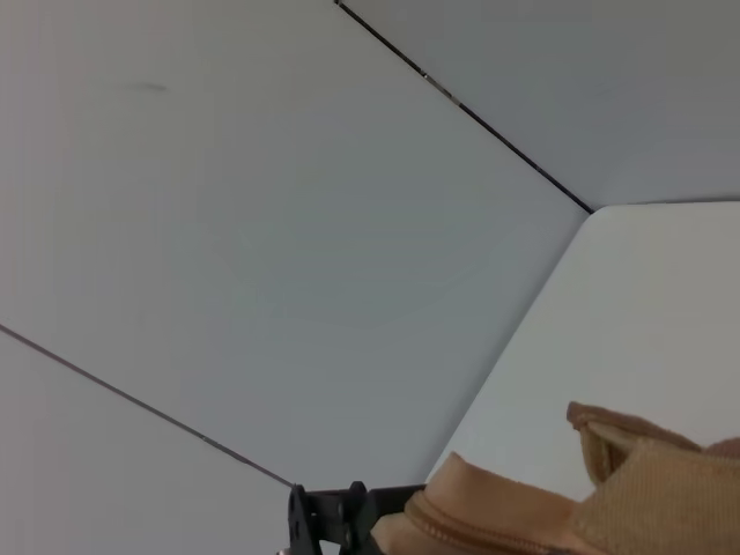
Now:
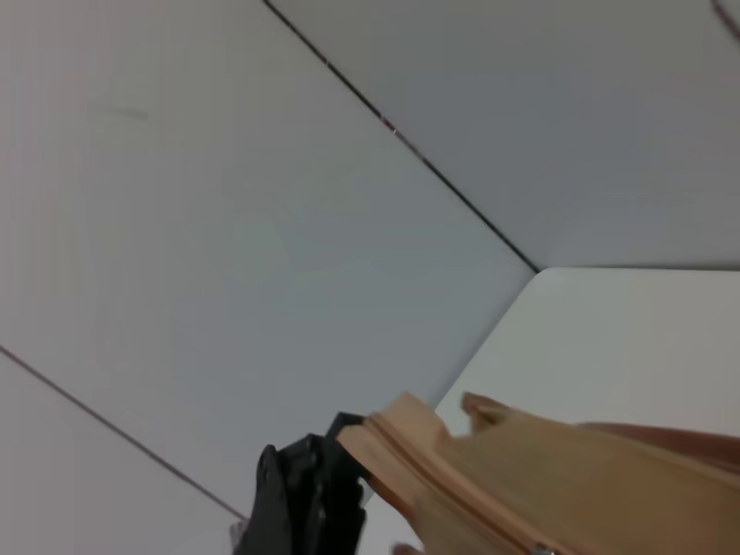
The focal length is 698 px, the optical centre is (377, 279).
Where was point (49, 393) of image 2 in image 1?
[92, 386]
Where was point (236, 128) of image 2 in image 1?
[255, 89]
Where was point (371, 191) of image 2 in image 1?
[405, 143]
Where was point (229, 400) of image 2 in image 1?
[276, 377]
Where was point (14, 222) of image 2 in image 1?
[35, 212]
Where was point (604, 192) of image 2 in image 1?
[668, 125]
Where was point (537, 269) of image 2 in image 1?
[590, 210]
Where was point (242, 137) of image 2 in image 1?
[262, 97]
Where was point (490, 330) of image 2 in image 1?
[542, 280]
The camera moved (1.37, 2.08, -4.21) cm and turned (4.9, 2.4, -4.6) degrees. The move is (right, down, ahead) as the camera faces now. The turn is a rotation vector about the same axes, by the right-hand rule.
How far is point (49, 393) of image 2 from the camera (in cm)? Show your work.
In image 1: (92, 386)
Lens distortion: small
Corrected for the turn = (92, 386) rotated by (-4.9, -2.4, 4.6) degrees = (42, 425)
Shift in y = 425 - 393 = 32 px
Pixels from centre = 425 - 279 = 146 px
Depth = (focal length * move down - pixels from centre * move ahead) / shift = (698 * 2.08 - 146 * (-4.21)) / 32 = (1451.84 - (-614.66)) / 32 = 2066.5 / 32 = 64.6 cm
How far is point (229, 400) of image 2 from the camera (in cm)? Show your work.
In image 1: (276, 377)
Lens distortion: small
Corrected for the turn = (276, 377) rotated by (-4.9, -2.4, 4.6) degrees = (234, 430)
Shift in y = 430 - 400 = 30 px
Pixels from centre = 430 - 279 = 151 px
Depth = (focal length * move down - pixels from centre * move ahead) / shift = (698 * 2.08 - 151 * (-4.21)) / 30 = (1451.84 - (-635.71)) / 30 = 2087.55 / 30 = 69.6 cm
